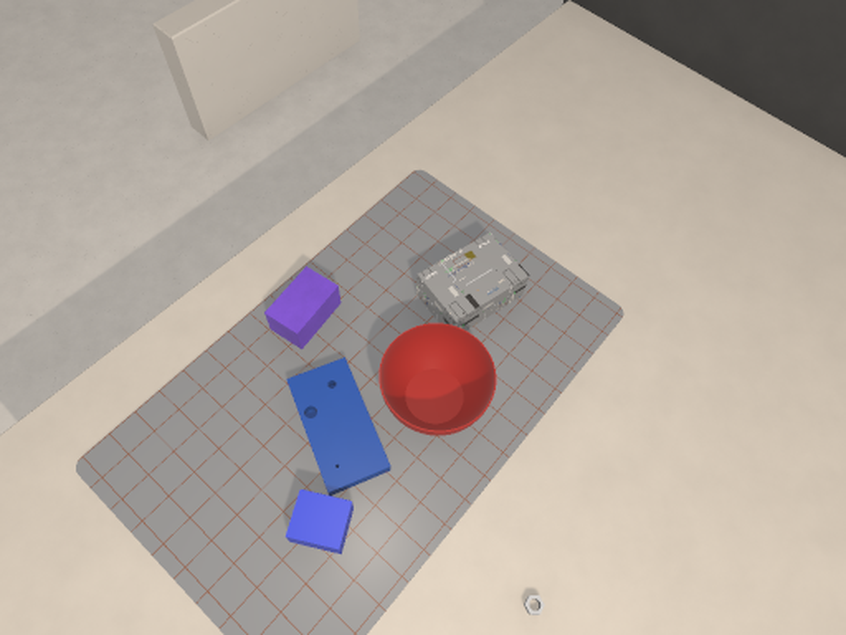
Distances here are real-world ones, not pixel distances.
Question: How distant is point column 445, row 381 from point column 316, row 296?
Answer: 203 mm.

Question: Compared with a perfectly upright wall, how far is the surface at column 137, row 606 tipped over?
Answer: 90 deg.

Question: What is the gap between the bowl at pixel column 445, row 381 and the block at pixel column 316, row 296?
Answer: 117 mm.

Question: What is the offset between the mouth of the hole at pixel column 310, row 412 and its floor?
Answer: 13 mm.

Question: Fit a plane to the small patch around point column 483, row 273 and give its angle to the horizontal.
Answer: 0 deg.

